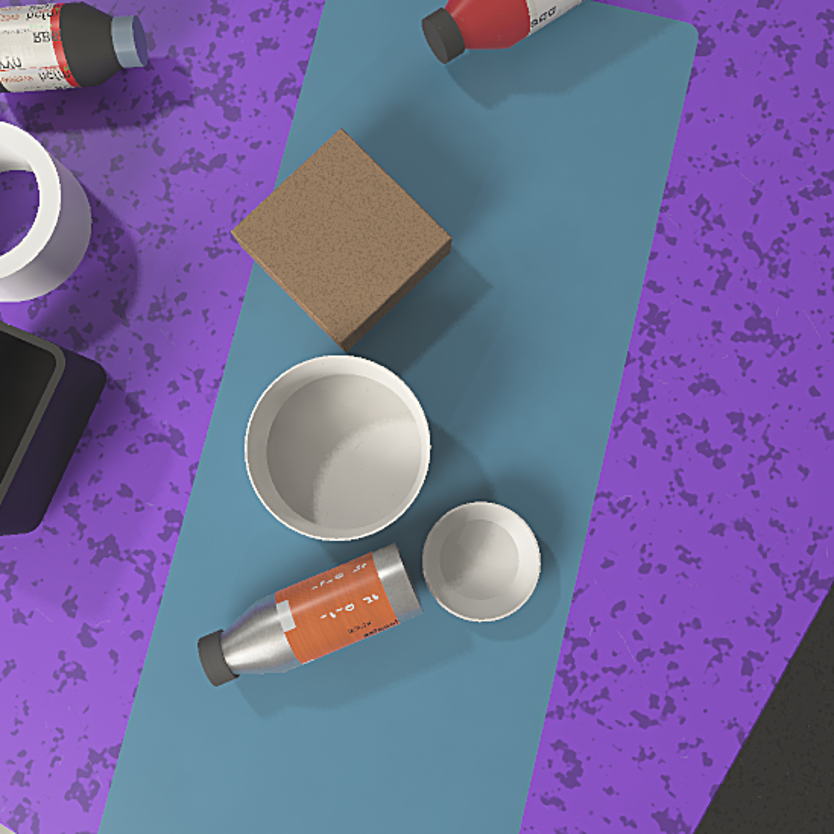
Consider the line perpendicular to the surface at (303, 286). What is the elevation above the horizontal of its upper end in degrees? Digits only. 90
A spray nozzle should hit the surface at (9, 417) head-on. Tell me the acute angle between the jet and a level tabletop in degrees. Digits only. 90
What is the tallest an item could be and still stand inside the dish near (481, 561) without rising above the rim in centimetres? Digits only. 1.5
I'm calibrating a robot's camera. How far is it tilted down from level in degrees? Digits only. 85
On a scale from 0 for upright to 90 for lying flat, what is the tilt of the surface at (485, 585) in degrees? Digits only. 90
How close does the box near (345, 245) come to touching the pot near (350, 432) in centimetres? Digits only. 1.1
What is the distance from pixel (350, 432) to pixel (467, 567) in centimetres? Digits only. 11.1
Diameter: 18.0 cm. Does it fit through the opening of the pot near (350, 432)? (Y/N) N.
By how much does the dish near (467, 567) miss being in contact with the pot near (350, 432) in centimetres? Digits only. 2.2
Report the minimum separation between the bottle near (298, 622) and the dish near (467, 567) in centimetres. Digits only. 0.8
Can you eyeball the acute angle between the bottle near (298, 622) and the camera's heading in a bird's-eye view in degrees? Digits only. 67
